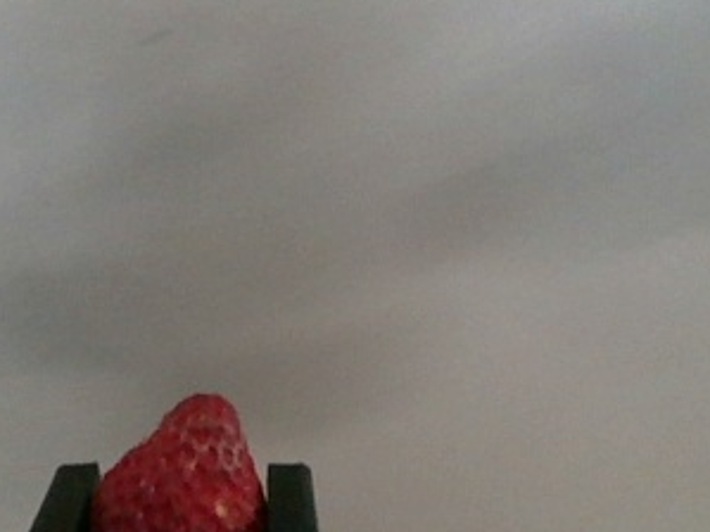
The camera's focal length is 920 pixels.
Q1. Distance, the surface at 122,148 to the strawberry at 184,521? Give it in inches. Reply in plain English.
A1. I get 5 in.

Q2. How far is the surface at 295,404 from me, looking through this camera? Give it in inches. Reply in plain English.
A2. Approximately 10 in.

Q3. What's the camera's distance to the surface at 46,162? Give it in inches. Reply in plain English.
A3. Close to 9 in.

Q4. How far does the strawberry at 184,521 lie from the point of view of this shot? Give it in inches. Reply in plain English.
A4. Depth: 5 in.

